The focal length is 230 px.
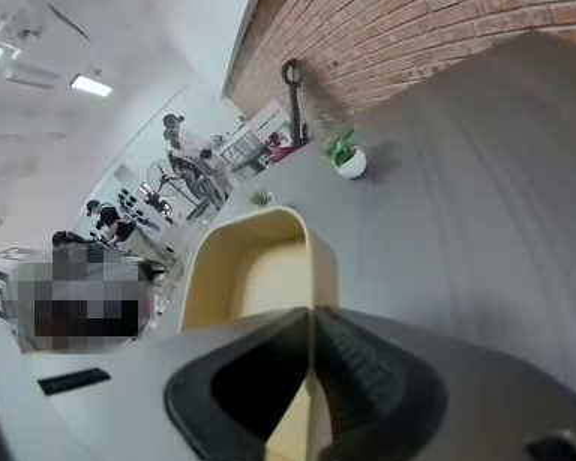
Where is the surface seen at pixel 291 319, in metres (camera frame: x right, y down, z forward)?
(0.001, 0.041, 0.103)

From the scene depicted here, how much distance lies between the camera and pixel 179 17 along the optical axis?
1.818 meters

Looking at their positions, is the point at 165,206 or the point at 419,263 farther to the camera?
the point at 165,206

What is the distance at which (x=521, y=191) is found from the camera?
0.171m

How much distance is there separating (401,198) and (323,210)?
0.157 m

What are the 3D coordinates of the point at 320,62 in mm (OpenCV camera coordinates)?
(176, -1007, 1126)

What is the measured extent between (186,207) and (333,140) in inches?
194.44

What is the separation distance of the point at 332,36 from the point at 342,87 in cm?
35.2

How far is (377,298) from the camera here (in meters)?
0.245

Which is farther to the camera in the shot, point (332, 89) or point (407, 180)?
point (332, 89)

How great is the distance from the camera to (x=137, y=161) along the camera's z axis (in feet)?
13.598

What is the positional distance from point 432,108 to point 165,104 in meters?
4.958

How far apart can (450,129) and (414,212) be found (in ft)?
0.589

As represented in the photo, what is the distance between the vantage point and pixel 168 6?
5.770 ft

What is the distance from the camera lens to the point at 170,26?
2.436m

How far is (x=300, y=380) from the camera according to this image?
4.27 inches

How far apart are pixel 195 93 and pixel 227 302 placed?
5.006 metres

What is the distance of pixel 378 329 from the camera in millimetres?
83

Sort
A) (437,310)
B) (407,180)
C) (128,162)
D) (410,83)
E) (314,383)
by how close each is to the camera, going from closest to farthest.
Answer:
(314,383)
(437,310)
(407,180)
(410,83)
(128,162)

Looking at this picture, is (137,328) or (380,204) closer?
(137,328)

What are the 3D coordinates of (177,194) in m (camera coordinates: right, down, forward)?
(-2.359, -0.715, 4.597)

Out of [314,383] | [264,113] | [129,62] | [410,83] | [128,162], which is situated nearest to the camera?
[314,383]

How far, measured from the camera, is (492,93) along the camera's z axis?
26.3cm
